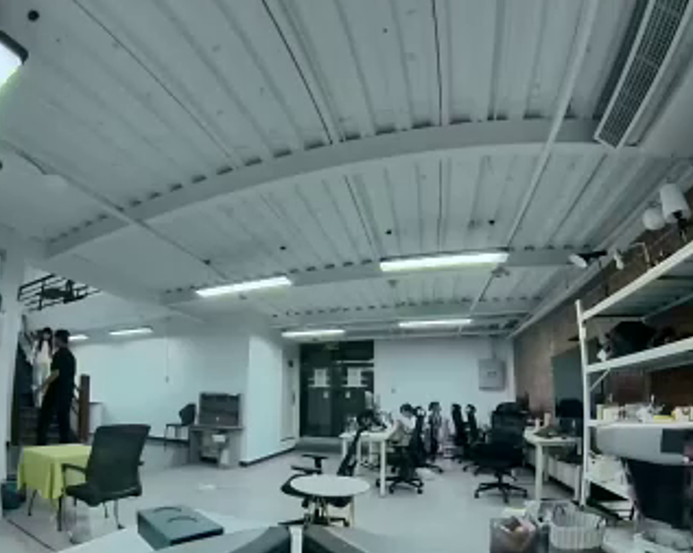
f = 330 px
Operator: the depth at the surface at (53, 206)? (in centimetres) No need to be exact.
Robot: Around 248 centimetres.
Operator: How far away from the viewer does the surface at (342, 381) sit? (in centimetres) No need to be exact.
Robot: 558 centimetres, roughly.
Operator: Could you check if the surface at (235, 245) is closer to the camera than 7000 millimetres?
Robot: Yes
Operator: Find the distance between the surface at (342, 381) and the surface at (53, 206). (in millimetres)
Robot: It's about 4861 millimetres.
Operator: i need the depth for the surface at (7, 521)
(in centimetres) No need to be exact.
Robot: Somewhere near 138 centimetres.
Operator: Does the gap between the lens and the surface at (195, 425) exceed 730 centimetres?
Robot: No
